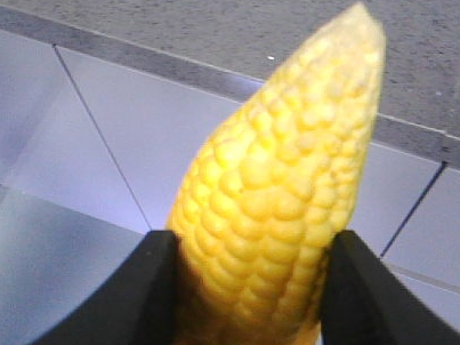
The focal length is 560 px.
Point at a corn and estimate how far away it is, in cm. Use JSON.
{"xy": [267, 194], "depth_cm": 10.2}
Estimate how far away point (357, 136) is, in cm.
10.6
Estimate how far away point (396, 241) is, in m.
0.70
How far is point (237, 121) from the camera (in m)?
0.11
